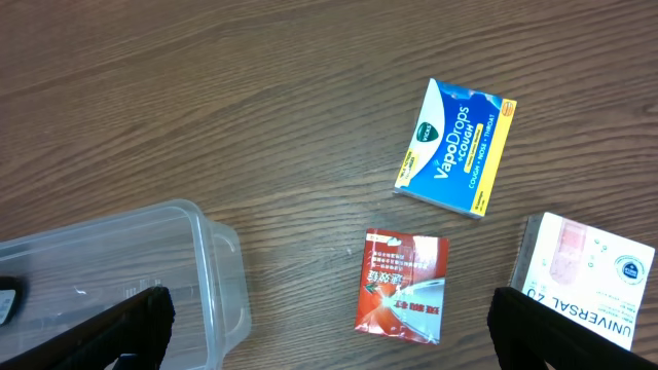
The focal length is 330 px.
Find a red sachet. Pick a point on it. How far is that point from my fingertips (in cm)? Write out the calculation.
Where the fingertips would meet: at (325, 306), depth ≈ 9.5 cm
Red sachet: at (404, 285), depth ≈ 28.0 cm
Forward = object depth − fingertip depth = 28.0 − 9.5 = 18.5 cm
Right of the fingertips ≈ 6.6 cm
Down from the fingertips ≈ 5.1 cm
Distance = √(forward² + right² + down²) = √(18.5² + 6.6² + 5.1²) = 20.3 cm
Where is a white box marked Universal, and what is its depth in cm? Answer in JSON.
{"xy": [595, 272], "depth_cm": 25.4}
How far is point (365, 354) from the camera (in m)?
0.300
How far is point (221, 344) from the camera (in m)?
0.227
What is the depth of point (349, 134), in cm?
34.8
